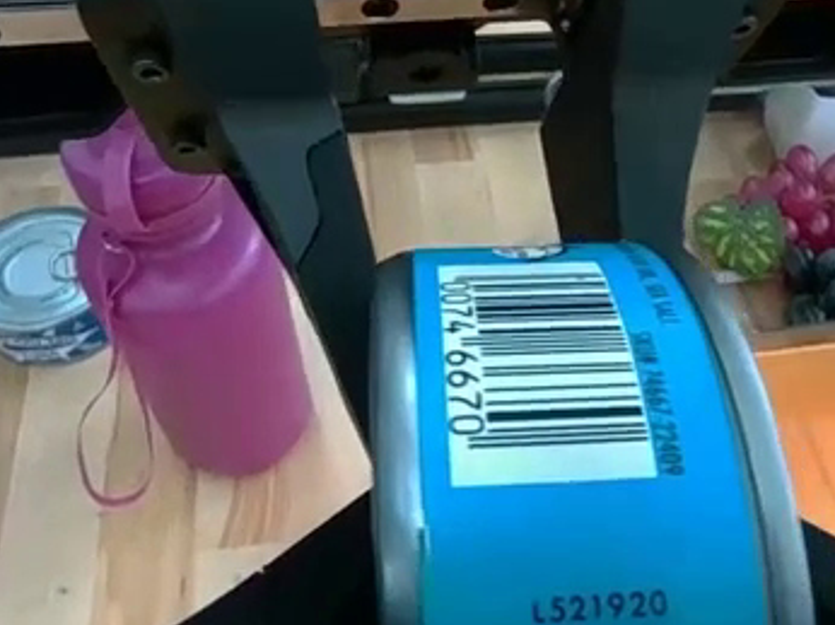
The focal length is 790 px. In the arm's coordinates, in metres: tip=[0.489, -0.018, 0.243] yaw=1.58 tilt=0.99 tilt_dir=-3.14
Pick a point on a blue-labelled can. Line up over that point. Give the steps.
Blue-labelled can: at (597, 599)
Where the gripper would land: (561, 510)
Gap right in the image ≈ -0.002 m
Gap up in the image ≈ -0.028 m
Image right, in the arm's axes = (cos(yaw), sin(yaw)) = (cos(1.58), sin(1.58)) = (-0.009, 1.000)
Image up, in the arm's axes = (-sin(yaw), cos(yaw)) = (-1.000, -0.009)
Move = gap right * image right + gap up * image up = -0.002 * (-0.009, 1.000) + (-0.028) * (-1.000, -0.009) = (0.028, -0.002) m
Target = tip + move = (0.489, -0.018) + (0.028, -0.002) = (0.517, -0.020) m
Length of the move = sqrt(0.028^2 + (-0.002)^2) = 0.028 m
Already lined up (within 0.02 m)? 0.028 >= 0.02, so no
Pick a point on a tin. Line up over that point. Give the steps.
Tin: at (18, 290)
Where the gripper would land: (561, 510)
Gap right in the image ≈ -0.248 m
Gap up in the image ≈ 0.219 m
Image right, in the arm's axes = (cos(yaw), sin(yaw)) = (cos(1.58), sin(1.58)) = (-0.009, 1.000)
Image up, in the arm's axes = (-sin(yaw), cos(yaw)) = (-1.000, -0.009)
Move = gap right * image right + gap up * image up = -0.248 * (-0.009, 1.000) + 0.219 * (-1.000, -0.009) = (-0.217, -0.250) m
Target = tip + move = (0.489, -0.018) + (-0.217, -0.250) = (0.272, -0.268) m
Length of the move = sqrt((-0.217)^2 + (-0.250)^2) = 0.331 m
Already lined up (within 0.02 m)? 0.331 >= 0.02, so no
